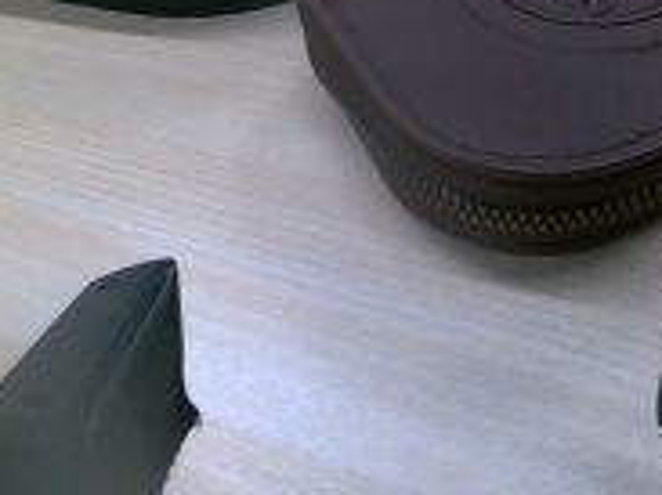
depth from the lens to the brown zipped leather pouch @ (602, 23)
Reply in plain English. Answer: Its depth is about 14.5 centimetres.
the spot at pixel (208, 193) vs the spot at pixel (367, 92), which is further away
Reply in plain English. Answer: The spot at pixel (208, 193) lies farther out.
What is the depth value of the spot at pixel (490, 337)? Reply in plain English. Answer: Roughly 14.6 centimetres from the viewpoint.
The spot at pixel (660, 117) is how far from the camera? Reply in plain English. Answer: I'd say 13.2 centimetres.
